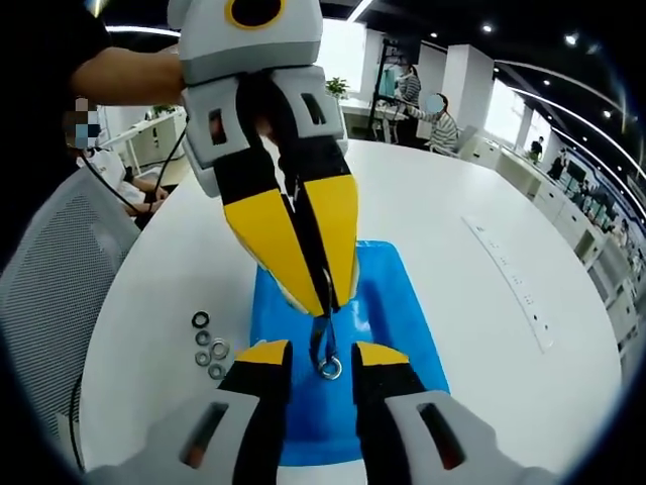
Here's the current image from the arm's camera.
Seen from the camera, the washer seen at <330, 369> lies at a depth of 15.2 centimetres.
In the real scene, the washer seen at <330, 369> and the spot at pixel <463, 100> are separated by 442.7 centimetres, point to point.
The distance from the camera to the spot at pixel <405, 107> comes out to 168.4 centimetres.
